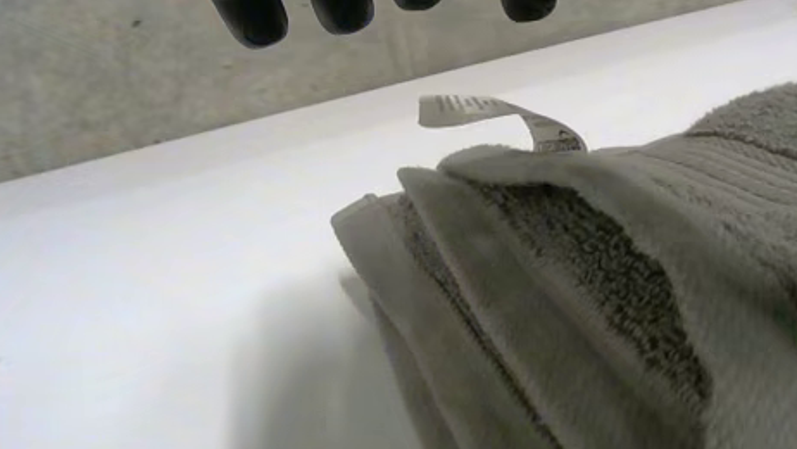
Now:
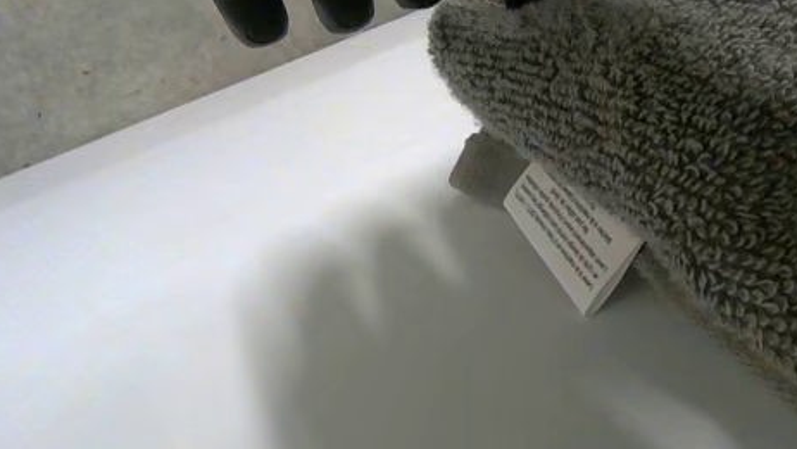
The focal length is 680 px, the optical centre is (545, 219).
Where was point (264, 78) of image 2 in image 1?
[379, 96]
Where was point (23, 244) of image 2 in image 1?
[152, 227]
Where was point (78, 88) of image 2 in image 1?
[214, 80]
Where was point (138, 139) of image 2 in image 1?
[259, 137]
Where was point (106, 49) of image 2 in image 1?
[245, 48]
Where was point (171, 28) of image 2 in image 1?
[305, 37]
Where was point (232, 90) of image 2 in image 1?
[348, 103]
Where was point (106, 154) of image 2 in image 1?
[229, 147]
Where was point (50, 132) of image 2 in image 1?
[183, 115]
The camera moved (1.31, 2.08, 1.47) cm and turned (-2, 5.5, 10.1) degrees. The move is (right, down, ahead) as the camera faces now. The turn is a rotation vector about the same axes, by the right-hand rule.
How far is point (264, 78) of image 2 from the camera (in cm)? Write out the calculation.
Same point in image 1: (379, 96)
Lens distortion: small
With the camera's turn undone = (379, 96) rotated by (2, -5.5, -10.1) degrees = (285, 105)
Parallax in y = 105 - 78 = 27 px
Pixels from centre = 105 - 219 = -114 px
Depth = (focal length * move down - pixels from centre * move ahead) / parallax = (680 * 2.08 - (-114) * 1.47) / 27 = (1414.4 - (-167.58)) / 27 = 1581.98 / 27 = 58.6 cm
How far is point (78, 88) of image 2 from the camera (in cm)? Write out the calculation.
Same point in image 1: (214, 80)
Lens distortion: small
With the camera's turn undone = (214, 80) rotated by (2, -5.5, -10.1) degrees = (104, 117)
Parallax in y = 117 - 88 = 29 px
Pixels from centre = 117 - 219 = -102 px
Depth = (focal length * move down - pixels from centre * move ahead) / parallax = (680 * 2.08 - (-102) * 1.47) / 29 = (1414.4 - (-149.94)) / 29 = 1564.34 / 29 = 53.9 cm
